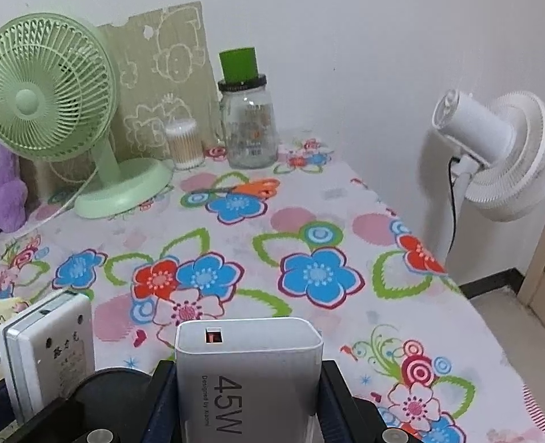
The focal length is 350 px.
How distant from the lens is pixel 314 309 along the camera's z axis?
0.300 metres

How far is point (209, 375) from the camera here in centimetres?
9.4

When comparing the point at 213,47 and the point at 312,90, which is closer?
the point at 213,47

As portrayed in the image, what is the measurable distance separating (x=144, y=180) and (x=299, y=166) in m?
0.241

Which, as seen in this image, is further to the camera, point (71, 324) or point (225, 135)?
point (225, 135)

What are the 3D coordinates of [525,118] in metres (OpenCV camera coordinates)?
(0.493, -0.224, 0.539)

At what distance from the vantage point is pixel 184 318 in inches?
11.89

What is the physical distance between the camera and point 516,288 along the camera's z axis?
116.7cm

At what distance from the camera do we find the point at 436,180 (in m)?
0.833

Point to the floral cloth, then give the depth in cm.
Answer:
(307, 244), 37.8 cm

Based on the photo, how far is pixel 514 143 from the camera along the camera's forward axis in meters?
0.556

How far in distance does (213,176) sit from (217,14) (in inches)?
11.69

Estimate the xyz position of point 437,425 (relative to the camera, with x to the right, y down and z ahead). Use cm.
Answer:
(12.0, 13.6, 19.6)

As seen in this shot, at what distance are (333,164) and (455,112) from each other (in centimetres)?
26.6

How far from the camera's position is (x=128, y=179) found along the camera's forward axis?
0.535 metres

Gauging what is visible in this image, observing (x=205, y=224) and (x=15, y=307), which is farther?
(x=205, y=224)

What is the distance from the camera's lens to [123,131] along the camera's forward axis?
604 millimetres

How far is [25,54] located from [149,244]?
0.294m
